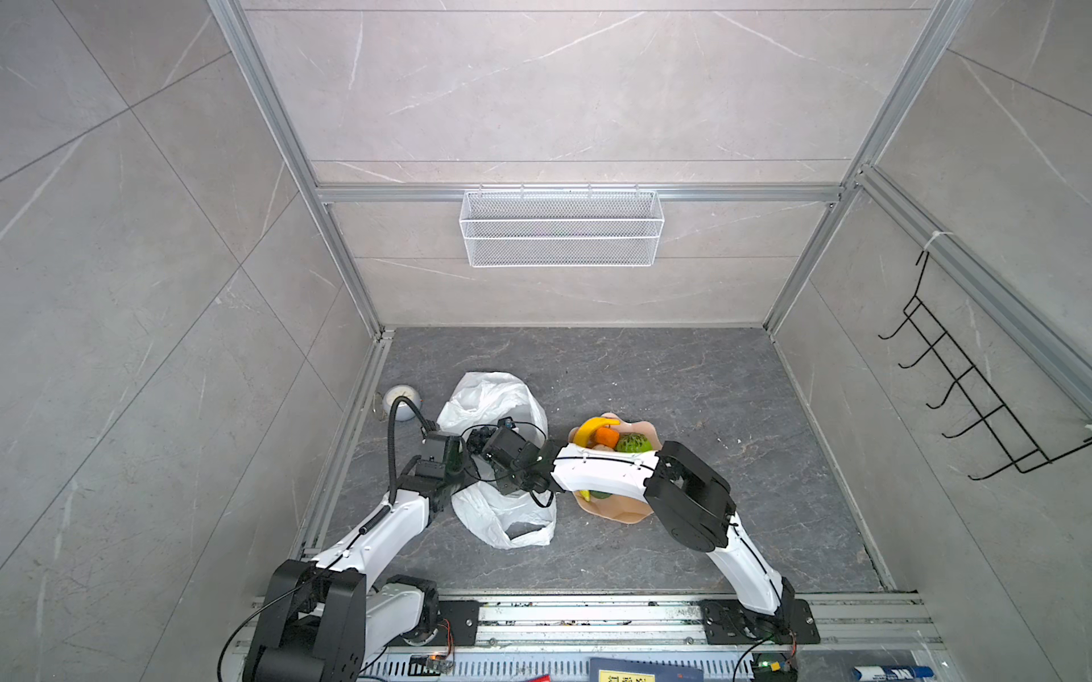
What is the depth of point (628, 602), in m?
0.782
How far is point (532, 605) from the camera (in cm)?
78.3
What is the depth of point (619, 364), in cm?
114.6
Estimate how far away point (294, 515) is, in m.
0.904
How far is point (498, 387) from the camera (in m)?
0.860
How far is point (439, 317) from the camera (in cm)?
124.7
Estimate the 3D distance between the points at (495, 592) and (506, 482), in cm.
20.8
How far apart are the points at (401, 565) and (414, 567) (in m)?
0.026
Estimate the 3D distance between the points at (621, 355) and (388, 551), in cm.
80.1
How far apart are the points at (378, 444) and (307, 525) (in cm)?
21.7
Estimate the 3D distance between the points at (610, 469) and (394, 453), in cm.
33.1
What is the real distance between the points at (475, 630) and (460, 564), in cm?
12.1
